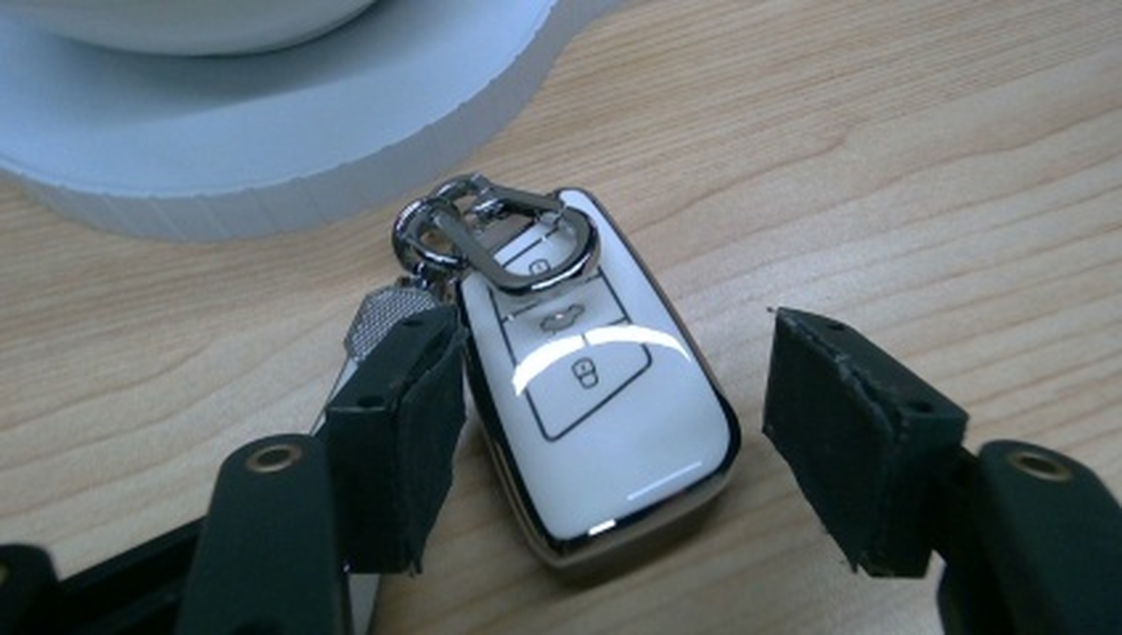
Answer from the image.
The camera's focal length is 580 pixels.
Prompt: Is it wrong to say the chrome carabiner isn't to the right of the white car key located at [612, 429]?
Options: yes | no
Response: no

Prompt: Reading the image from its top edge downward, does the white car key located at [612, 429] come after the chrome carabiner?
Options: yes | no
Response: yes

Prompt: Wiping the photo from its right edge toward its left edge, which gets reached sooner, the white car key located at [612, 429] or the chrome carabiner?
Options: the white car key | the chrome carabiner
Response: the white car key

